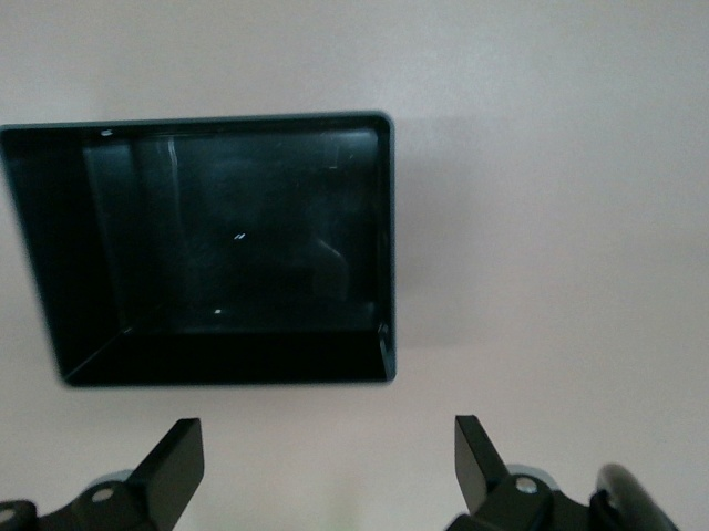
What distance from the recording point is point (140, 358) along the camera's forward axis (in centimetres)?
44.4

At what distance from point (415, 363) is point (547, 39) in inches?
14.20

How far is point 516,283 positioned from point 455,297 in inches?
2.66

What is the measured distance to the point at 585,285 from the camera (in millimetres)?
468

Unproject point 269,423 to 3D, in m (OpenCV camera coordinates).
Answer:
(-0.110, 0.196, 0.537)

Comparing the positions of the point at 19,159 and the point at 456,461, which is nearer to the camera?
the point at 456,461

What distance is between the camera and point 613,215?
0.444m

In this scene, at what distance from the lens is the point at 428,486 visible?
1.833 ft

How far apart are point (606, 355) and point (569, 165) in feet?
0.745

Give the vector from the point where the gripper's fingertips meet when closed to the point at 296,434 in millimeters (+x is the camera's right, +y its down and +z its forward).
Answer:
(-66, 152, 377)

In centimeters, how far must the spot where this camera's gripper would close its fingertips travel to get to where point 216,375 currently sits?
28.8

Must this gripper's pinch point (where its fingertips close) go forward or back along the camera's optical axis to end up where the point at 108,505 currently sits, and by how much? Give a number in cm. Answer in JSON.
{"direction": "back", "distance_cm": 6.5}

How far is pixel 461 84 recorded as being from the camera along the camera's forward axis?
1.351 feet

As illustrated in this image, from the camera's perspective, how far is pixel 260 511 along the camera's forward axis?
581 millimetres

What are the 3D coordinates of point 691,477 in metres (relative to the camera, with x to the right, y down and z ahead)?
(0.423, 0.266, 0.539)

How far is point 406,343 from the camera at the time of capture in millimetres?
497

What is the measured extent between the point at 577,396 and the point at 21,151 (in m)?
0.625

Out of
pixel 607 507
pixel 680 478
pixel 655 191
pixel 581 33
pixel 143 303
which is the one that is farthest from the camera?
pixel 680 478

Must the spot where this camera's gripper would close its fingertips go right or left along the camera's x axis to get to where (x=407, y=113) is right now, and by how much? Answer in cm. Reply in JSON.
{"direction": "right", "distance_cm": 6.0}

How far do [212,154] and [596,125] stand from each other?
38.3cm

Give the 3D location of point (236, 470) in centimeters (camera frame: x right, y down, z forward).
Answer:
(-15.9, 26.8, 56.1)

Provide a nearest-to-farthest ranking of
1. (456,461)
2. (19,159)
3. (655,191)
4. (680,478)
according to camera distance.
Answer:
(456,461) < (19,159) < (655,191) < (680,478)

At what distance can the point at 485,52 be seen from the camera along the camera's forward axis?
1.320 feet

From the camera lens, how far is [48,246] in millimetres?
392

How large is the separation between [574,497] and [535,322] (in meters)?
0.262

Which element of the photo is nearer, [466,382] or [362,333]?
[362,333]

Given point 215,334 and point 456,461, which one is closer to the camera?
point 456,461
